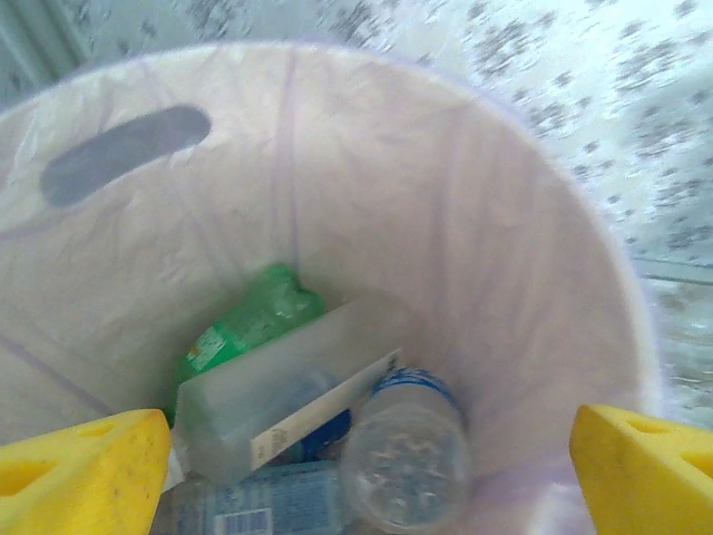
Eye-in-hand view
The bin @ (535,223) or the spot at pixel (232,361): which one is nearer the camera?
The bin @ (535,223).
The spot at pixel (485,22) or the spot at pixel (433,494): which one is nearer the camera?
The spot at pixel (433,494).
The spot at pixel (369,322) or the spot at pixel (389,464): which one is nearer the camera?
The spot at pixel (389,464).
